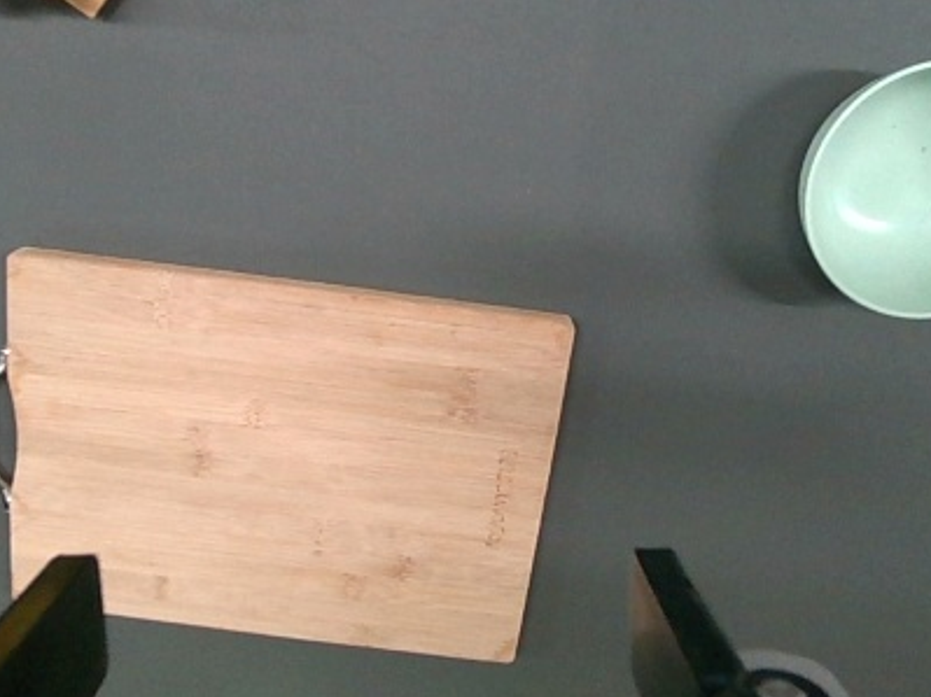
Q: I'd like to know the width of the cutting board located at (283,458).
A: 32.4 centimeters.
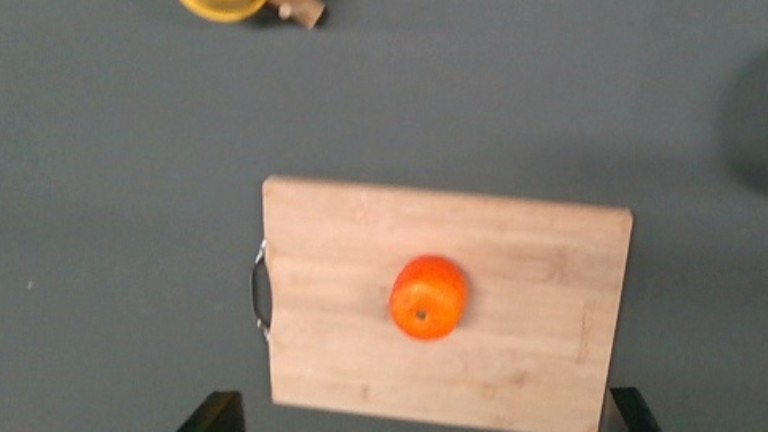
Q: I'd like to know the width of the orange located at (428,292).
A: 6.6 centimeters.
